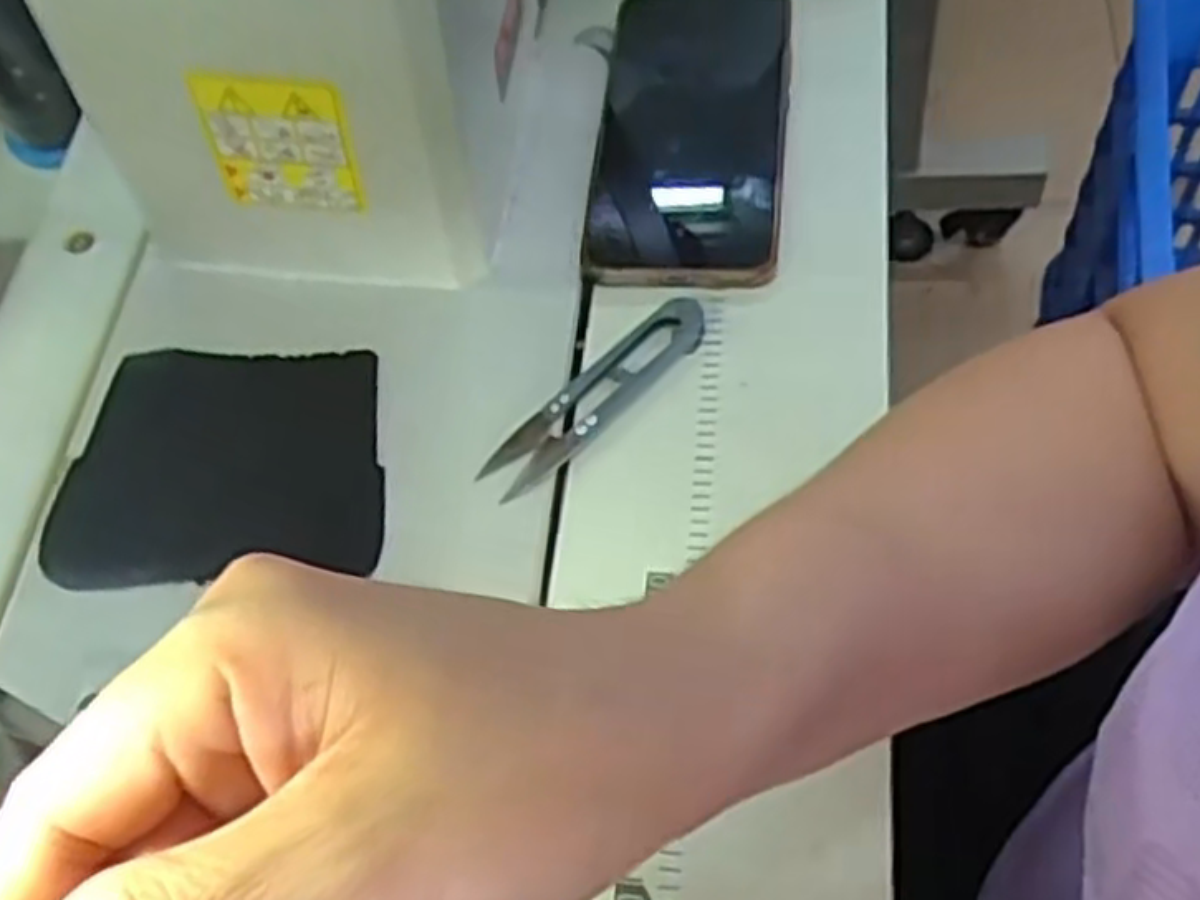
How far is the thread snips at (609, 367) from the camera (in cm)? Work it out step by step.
Edges: (481, 480), (691, 298)
Actual size ≈ 10.1 cm
Size in the image = √((691 − 481)² + (480 − 298)²) = 278 px
Focal length ≈ 1130 px
Distance from the camera = focal length × actual size / size in the image = 1130 × 10.1 / 278 = 41.1 cm
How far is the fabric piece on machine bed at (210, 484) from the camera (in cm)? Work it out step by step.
Edges: (44, 523), (385, 521)
Actual size ≈ 12.3 cm
Size in the image = √((385 − 44)² + (523 − 521)²) = 341 px
Distance from the camera = focal length × actual size / size in the image = 1130 × 12.3 / 341 = 40.8 cm
